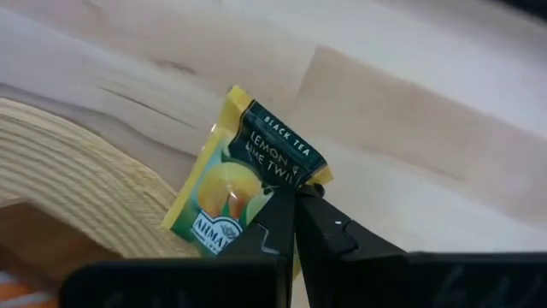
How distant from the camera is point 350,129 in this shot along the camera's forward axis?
0.469ft

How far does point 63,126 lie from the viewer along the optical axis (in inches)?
5.62

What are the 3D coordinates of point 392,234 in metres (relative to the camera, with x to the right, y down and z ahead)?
(0.063, 0.043, 0.144)

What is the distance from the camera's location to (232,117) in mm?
118

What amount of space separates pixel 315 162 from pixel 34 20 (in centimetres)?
16.1

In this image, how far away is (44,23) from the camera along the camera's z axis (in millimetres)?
143

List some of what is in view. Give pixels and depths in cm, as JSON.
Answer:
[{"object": "woven round mat", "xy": [77, 185], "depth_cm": 14.3}, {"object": "green-and-yellow sachet", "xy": [248, 174], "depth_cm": 11.4}]

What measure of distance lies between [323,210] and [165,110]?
0.332 ft

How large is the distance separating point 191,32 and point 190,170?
7.1cm

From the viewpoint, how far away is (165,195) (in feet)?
0.472

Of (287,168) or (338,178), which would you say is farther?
(338,178)

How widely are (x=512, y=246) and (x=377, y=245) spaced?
0.440ft

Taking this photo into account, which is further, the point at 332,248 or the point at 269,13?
the point at 269,13

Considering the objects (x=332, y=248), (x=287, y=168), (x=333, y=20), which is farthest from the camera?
(x=333, y=20)

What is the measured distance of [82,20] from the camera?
5.61 inches

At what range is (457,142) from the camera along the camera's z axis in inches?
5.61

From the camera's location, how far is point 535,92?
0.141 m

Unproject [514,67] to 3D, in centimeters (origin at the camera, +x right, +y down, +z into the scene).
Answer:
(12.4, -4.4, 14.1)
